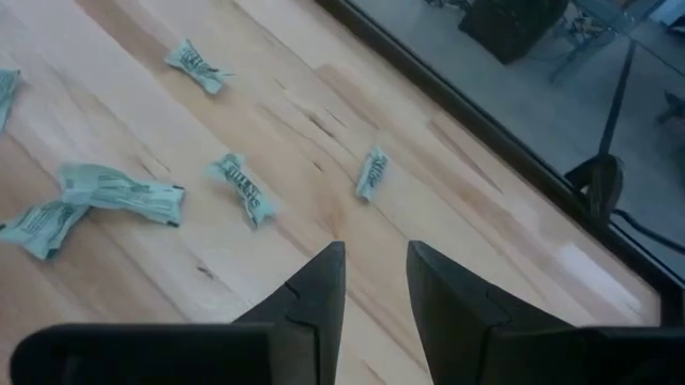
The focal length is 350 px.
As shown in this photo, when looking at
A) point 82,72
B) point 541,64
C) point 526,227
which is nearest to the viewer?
point 82,72

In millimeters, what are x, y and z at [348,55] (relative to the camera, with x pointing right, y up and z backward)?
(4, 153, -377)

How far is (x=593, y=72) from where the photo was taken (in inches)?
113.89

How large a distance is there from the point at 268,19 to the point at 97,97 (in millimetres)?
188

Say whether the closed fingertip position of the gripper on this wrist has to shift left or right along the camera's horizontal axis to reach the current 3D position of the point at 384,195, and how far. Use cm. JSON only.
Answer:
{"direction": "right", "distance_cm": 2.3}

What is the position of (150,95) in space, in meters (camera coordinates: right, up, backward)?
(-0.146, 0.075, -0.260)

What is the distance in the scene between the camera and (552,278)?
1.023ft

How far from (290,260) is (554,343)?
201 mm

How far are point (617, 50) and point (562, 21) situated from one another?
3.295 ft

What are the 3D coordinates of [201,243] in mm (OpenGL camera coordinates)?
(-89, -30, -217)

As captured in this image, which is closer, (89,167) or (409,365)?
(89,167)

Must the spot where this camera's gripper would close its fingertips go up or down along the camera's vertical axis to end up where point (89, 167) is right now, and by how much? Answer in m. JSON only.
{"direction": "up", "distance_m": 0.035}

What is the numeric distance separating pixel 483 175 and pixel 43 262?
349 millimetres

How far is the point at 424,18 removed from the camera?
244.6 cm

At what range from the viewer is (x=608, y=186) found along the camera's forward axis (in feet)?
1.180

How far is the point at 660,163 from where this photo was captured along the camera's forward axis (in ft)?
8.081

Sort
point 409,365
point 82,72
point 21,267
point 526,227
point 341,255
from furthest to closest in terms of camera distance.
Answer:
point 526,227 > point 82,72 > point 409,365 > point 21,267 > point 341,255

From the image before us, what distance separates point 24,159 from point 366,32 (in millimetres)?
333

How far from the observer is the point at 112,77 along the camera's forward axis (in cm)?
25.6

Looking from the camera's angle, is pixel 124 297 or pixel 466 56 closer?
pixel 124 297

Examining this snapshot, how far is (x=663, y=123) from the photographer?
111.03 inches

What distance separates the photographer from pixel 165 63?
0.281m

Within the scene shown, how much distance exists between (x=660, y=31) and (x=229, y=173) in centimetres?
442.9

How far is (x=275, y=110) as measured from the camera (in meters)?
0.297

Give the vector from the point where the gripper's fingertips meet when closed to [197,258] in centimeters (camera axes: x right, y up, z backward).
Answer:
(-10.0, -2.0, -10.2)

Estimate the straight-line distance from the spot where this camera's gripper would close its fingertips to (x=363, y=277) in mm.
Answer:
141

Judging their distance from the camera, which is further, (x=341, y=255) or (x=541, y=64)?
(x=541, y=64)
